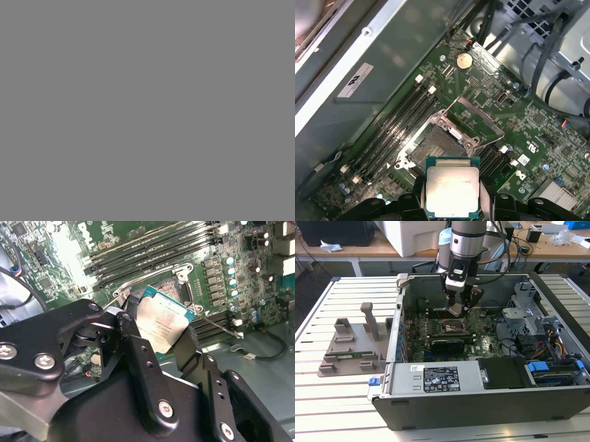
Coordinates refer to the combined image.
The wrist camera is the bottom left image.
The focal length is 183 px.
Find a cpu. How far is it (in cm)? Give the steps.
Location: (161, 324)
Endpoints: (137, 305), (179, 337)
Span in pixels = √((179 − 137)² + (337 − 305)²) = 53 px
Physical span ≈ 4.3 cm
Distance from the camera = focal length × physical span ÷ span in pixels = 183 × 4.3 ÷ 53 = 14.8 cm
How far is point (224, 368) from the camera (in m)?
0.233
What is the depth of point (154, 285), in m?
0.224
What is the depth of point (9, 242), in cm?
19.9
